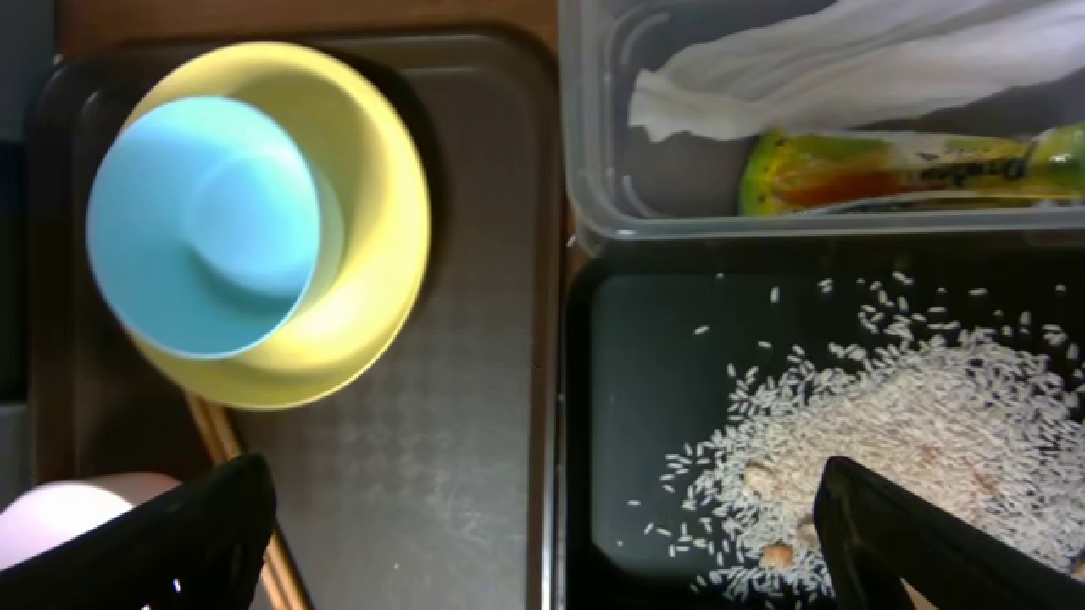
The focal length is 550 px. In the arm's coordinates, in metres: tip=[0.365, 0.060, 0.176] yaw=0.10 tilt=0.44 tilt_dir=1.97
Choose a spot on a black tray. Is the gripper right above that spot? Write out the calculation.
Black tray: pixel (646, 378)
Where the gripper would land: (590, 370)
Gap right in the image ≈ 0.028 m
Gap up in the image ≈ -0.004 m
Image right, in the arm's axes = (cos(yaw), sin(yaw)) = (cos(0.10), sin(0.10)) = (0.995, 0.100)
Image up, in the arm's axes = (-sin(yaw), cos(yaw)) = (-0.100, 0.995)
Move = gap right × image right + gap up × image up = 0.028 × (0.995, 0.100) + (-0.004) × (-0.100, 0.995) = (0.028, -0.001) m
New position = tip + move = (0.365, 0.060) + (0.028, -0.001) = (0.393, 0.059) m
Length of the move = √(0.028² + (-0.001)²) = 0.028 m
Lined up (within 0.02 m)? 0.028 ≥ 0.02, so no
